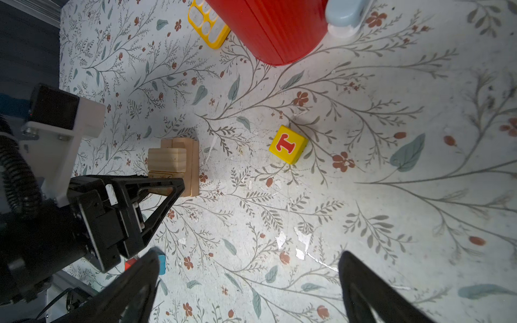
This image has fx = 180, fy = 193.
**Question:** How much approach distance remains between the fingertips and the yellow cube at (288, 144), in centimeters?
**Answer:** The fingertips would draw even with the yellow cube at (288, 144) after a forward move of 10.7 cm.

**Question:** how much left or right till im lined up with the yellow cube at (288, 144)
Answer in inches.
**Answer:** Measured left/right from the fingertips, the yellow cube at (288, 144) sits 1.6 in right.

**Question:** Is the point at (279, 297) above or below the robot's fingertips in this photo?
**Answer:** In the photo, the point at (279, 297) is below the robot's fingertips.

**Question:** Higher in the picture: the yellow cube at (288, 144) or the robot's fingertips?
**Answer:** The yellow cube at (288, 144) is higher in the picture.

